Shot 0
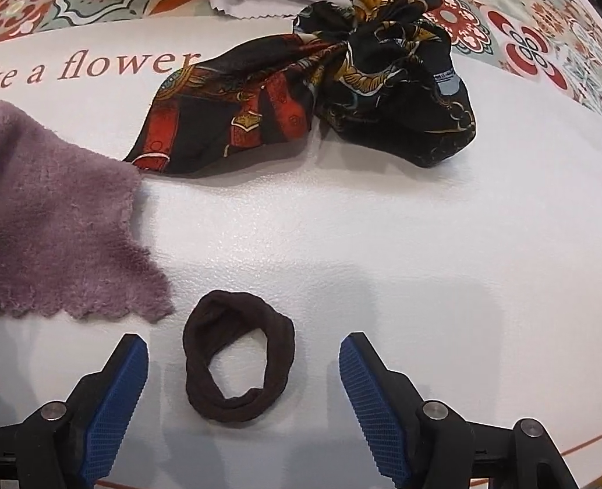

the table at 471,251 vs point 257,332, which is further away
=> The table at 471,251.
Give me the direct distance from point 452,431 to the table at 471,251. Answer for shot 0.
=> 4.6 inches.
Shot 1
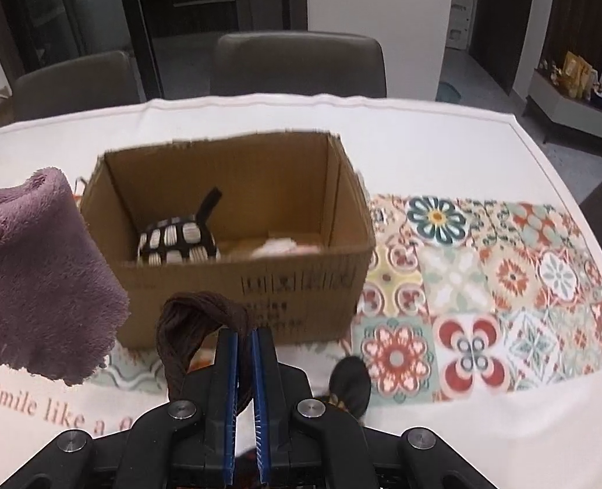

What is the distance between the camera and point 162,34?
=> 117.1 inches.
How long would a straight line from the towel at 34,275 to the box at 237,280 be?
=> 5.6 inches.
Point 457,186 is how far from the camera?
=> 20.8 inches.
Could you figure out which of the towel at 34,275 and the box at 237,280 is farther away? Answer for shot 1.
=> The box.
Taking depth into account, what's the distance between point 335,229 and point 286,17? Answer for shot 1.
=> 52.1 inches.
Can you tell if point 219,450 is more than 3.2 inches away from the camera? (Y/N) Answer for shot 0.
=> Y.
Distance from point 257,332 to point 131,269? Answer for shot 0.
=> 2.3 inches.
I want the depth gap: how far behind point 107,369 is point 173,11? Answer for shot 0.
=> 4.1 inches.
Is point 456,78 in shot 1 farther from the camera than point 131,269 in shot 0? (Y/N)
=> Y.
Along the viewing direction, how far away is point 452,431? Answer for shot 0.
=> 2.9 inches.
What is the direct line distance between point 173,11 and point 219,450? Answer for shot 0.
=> 10.1 inches.
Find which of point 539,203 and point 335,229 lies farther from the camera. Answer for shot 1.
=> Point 539,203.
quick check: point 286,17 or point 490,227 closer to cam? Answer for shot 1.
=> Point 490,227.
